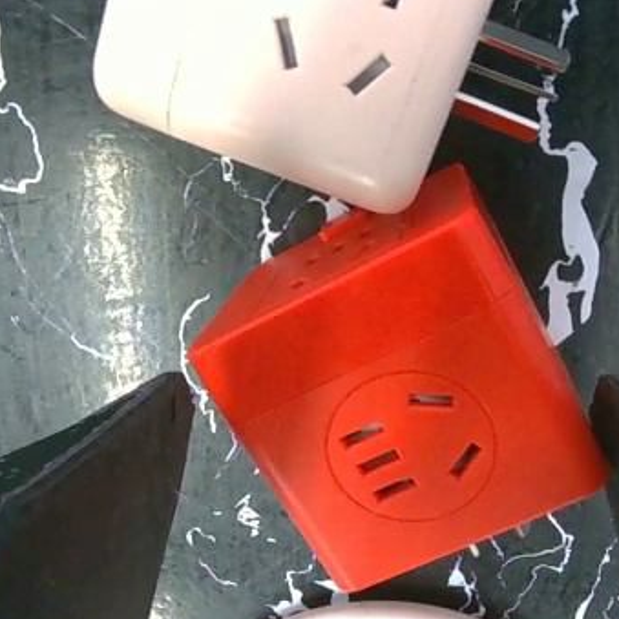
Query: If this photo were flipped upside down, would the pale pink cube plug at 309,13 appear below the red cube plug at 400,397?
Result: Yes
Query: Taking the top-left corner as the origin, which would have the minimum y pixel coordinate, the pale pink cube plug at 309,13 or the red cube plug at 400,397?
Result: The pale pink cube plug
